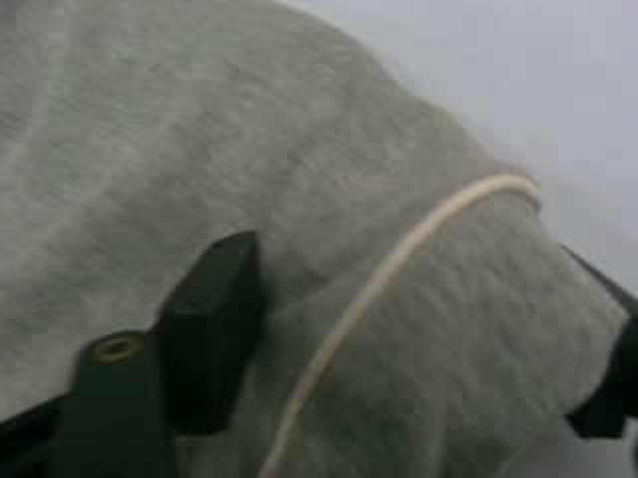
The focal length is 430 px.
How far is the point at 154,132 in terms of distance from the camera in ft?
0.376

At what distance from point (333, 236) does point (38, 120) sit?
0.100 m

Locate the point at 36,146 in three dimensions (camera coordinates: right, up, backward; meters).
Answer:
(-0.080, 0.026, -0.126)

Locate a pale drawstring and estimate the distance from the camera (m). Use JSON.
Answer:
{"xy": [389, 269], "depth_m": 0.077}

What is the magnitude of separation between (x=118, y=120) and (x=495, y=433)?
119 mm

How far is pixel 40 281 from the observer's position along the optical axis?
103mm

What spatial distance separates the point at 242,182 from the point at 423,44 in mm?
74

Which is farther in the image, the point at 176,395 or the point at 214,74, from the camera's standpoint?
the point at 214,74

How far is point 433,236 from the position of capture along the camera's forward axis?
0.077 meters

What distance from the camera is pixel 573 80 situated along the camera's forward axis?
117 mm

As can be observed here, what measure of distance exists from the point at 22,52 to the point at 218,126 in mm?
84

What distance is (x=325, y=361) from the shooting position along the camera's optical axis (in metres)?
0.079

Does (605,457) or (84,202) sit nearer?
(605,457)

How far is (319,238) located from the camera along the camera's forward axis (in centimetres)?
9.4

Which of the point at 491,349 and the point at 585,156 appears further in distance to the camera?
the point at 585,156

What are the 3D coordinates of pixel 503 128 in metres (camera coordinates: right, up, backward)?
(0.051, 0.031, -0.118)

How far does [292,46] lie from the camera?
0.377 feet

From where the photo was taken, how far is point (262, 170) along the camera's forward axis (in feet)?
0.339
